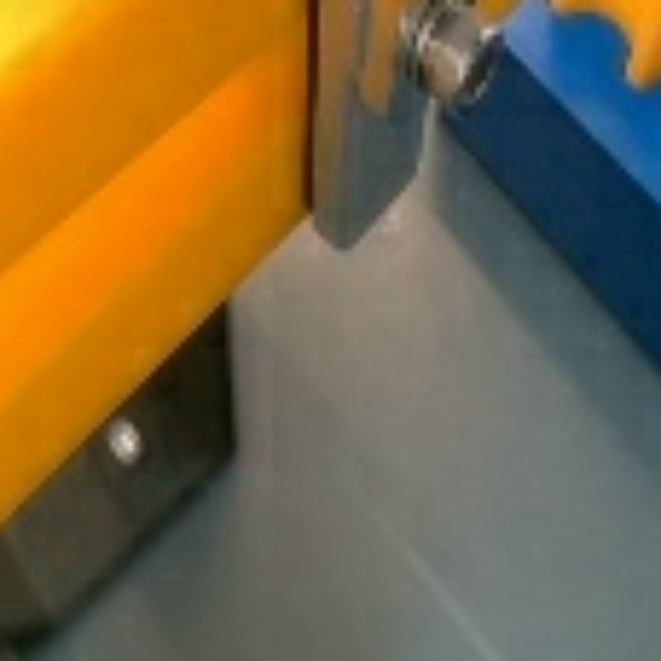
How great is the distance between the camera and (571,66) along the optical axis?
1.106 feet

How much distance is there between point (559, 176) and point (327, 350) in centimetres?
9.9

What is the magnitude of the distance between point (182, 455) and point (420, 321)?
98 mm

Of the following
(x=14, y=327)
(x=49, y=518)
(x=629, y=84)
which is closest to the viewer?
(x=14, y=327)

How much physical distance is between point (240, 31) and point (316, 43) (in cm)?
1.6

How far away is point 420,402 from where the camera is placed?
1.080 feet

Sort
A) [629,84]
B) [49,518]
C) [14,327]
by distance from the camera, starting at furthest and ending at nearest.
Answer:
[629,84], [49,518], [14,327]

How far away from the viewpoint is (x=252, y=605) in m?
0.29

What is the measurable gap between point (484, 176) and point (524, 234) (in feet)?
0.09

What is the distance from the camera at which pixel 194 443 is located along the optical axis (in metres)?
0.31

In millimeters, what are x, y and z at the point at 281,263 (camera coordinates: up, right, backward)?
(20, -20, -355)

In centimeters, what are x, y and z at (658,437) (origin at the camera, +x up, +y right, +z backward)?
(-2.8, 11.4, -32.7)

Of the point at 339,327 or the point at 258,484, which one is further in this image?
the point at 339,327

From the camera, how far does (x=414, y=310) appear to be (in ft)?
1.14

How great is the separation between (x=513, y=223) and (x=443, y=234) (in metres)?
0.03

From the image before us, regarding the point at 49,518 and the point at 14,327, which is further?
the point at 49,518

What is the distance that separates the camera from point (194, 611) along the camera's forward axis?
29.0cm

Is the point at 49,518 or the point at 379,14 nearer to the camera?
the point at 379,14

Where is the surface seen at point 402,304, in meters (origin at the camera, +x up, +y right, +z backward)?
(0.008, 0.027, -0.348)

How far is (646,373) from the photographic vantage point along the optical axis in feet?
1.11

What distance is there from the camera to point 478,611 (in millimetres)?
295

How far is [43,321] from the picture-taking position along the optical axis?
0.402 feet

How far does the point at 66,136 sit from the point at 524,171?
278 millimetres
